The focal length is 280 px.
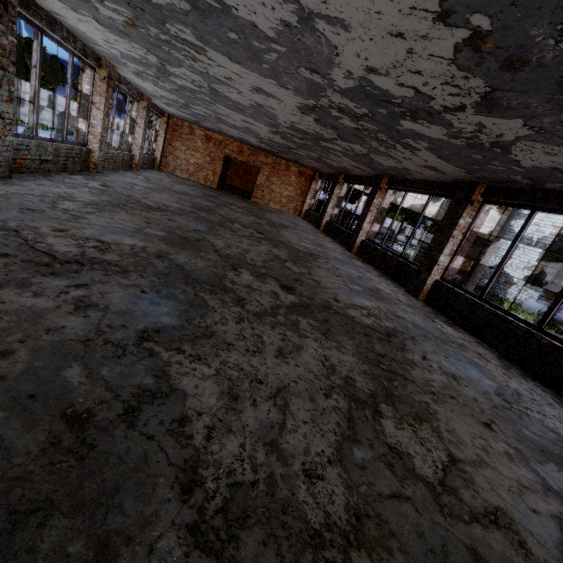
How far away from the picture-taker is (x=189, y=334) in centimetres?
275

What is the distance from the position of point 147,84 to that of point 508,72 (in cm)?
1090

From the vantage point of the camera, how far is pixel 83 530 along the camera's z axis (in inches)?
47.4

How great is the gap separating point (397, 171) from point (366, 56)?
6.52 meters

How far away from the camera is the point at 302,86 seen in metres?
4.75

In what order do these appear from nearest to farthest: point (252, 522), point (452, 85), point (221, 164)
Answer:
point (252, 522), point (452, 85), point (221, 164)

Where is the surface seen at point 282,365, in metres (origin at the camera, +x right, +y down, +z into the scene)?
(0.01, 0.83, 2.79)

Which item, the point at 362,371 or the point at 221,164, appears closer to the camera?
the point at 362,371

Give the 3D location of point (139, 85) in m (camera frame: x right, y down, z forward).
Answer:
(-5.28, -7.27, 10.45)

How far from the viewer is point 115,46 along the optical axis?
637 centimetres

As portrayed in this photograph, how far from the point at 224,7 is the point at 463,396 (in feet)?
17.6

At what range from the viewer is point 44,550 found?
111cm

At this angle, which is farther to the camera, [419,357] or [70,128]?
[70,128]

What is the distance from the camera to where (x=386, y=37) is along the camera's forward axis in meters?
2.71

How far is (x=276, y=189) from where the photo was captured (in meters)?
19.6

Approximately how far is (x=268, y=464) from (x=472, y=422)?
8.06ft

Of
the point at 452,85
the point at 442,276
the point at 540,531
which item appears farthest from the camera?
the point at 442,276

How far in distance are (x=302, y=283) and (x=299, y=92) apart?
3486mm

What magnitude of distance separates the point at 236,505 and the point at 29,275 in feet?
9.38

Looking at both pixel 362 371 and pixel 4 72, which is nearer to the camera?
pixel 362 371

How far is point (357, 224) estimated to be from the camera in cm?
1188

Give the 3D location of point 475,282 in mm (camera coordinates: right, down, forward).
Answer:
(12608, 86, 18297)

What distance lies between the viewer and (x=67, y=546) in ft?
3.76
